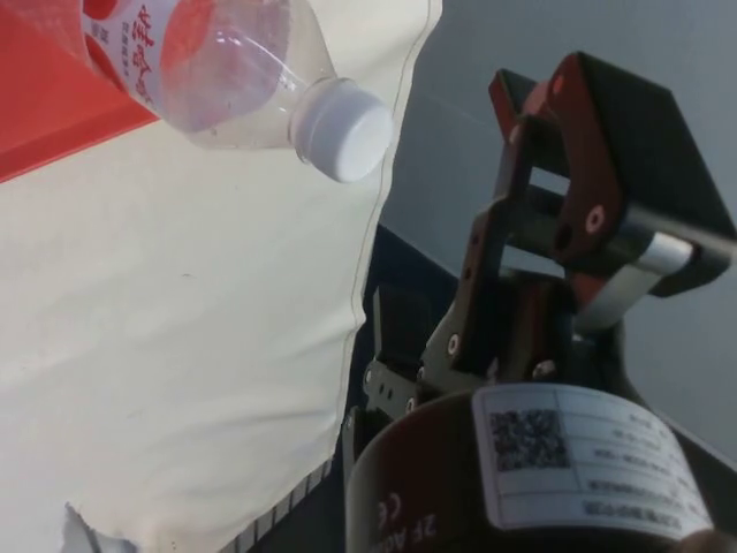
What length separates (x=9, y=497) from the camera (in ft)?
1.927

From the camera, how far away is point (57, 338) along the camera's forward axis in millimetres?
523

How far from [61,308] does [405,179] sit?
111.5 centimetres

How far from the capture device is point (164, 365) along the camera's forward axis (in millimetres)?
652

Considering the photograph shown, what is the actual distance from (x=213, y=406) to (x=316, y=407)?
26.6cm

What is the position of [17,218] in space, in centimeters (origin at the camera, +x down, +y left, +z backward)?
(-4.4, 21.7, -43.6)

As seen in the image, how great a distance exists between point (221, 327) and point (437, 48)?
0.810 metres

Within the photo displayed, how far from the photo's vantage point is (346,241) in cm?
79.5

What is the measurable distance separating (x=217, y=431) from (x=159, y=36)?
0.633 meters

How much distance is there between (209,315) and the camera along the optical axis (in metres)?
0.661

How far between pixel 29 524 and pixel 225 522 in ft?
1.297

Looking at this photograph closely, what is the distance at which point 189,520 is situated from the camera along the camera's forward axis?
0.898m

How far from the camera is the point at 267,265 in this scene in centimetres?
69.3

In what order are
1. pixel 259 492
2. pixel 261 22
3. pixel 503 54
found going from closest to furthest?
pixel 261 22 < pixel 259 492 < pixel 503 54

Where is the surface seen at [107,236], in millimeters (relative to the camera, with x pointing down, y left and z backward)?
(-37, 188, -503)

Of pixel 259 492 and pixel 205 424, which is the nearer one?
pixel 205 424

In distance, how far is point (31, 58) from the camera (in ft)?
1.246

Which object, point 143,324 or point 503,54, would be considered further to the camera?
point 503,54

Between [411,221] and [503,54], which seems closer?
[503,54]

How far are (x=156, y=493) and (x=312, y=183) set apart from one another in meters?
0.393

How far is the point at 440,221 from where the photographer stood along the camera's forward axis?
154.9 centimetres

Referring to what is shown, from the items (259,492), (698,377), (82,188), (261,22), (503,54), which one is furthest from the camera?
(698,377)

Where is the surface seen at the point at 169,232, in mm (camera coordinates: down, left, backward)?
(-45, 158, -552)
